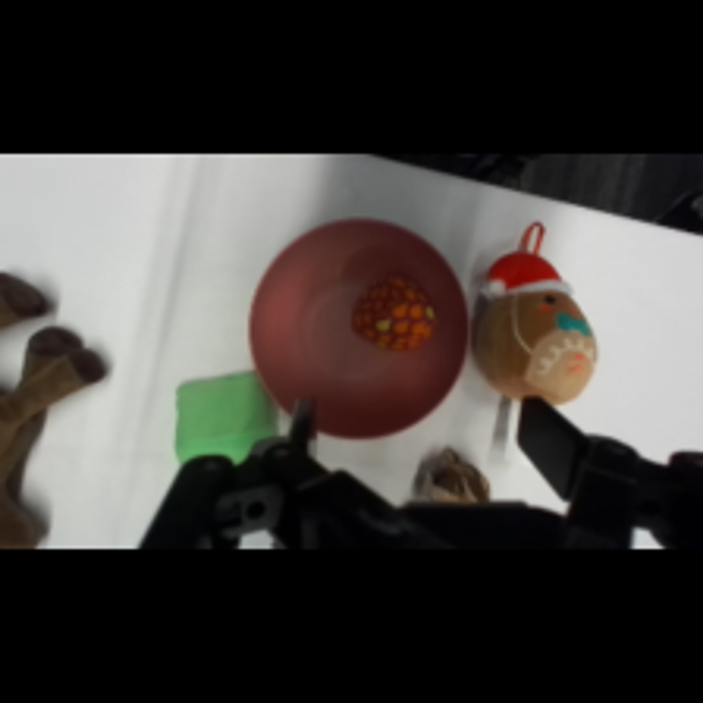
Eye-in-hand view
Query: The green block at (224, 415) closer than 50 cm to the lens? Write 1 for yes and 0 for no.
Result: 1
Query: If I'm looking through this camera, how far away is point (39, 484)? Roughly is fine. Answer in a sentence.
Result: Measured from the camera, point (39, 484) is 33 cm away.
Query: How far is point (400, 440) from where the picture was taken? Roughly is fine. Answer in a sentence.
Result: From the lens, point (400, 440) is about 37 cm away.
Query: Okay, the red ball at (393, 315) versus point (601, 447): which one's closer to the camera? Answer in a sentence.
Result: In the comparison between the red ball at (393, 315) and point (601, 447), the closer to the camera is point (601, 447).
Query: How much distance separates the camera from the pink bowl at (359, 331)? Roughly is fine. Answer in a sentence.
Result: From where the picture was taken, the pink bowl at (359, 331) is about 33 cm away.
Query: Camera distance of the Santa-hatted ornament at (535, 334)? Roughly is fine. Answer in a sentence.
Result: In this image, the depth of the Santa-hatted ornament at (535, 334) is roughly 30 cm.
